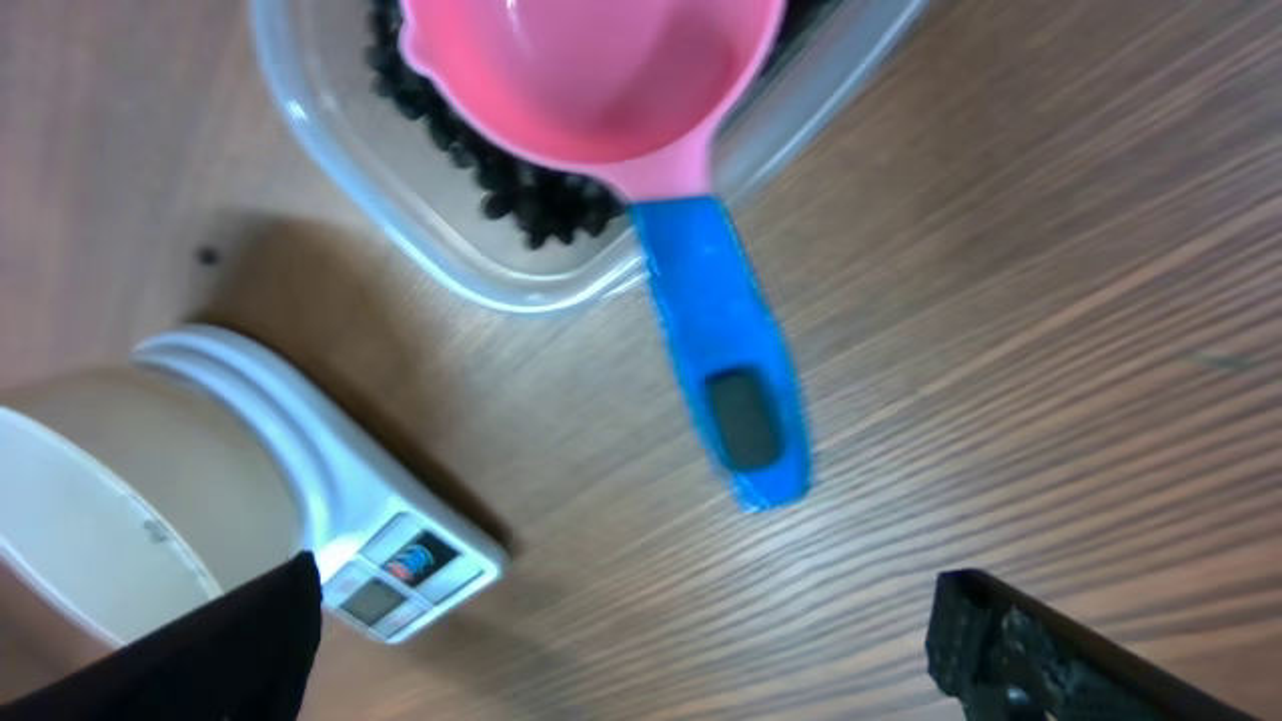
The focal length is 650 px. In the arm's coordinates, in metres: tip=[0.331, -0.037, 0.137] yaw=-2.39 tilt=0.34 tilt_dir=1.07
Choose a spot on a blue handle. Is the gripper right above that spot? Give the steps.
Blue handle: at (728, 349)
Where the gripper would land: (717, 398)
Offset right in the image: about 0.000 m
Offset up in the image: about 0.011 m
Image right, in the arm's axes = (cos(yaw), sin(yaw)) = (cos(-2.39), sin(-2.39)) = (-0.731, -0.683)
Image up, in the arm's axes = (-sin(yaw), cos(yaw)) = (0.683, -0.731)
Move = offset right * image right + offset up * image up = 0.000 * (-0.731, -0.683) + 0.011 * (0.683, -0.731) = (0.008, -0.008) m
New position = tip + move = (0.331, -0.037) + (0.008, -0.008) = (0.339, -0.045) m
Distance to move = sqrt(0.008^2 + (-0.008)^2) = 0.011 m
Lined up (within 0.02 m)? 0.011 < 0.02, so yes
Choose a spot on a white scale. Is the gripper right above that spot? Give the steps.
White scale: at (407, 559)
Where the gripper would land: (717, 398)
Offset right in the image: about -0.178 m
Offset up in the image: about -0.198 m
Image right, in the arm's axes = (cos(yaw), sin(yaw)) = (cos(-2.39), sin(-2.39)) = (-0.731, -0.683)
Image up, in the arm's axes = (-sin(yaw), cos(yaw)) = (0.683, -0.731)
Move = offset right * image right + offset up * image up = -0.178 * (-0.731, -0.683) + (-0.198) * (0.683, -0.731) = (-0.005, 0.266) m
New position = tip + move = (0.331, -0.037) + (-0.005, 0.266) = (0.326, 0.229) m
Distance to move = sqrt((-0.005)^2 + 0.266^2) = 0.266 m
Lined up (within 0.02 m)? 0.266 >= 0.02, so no
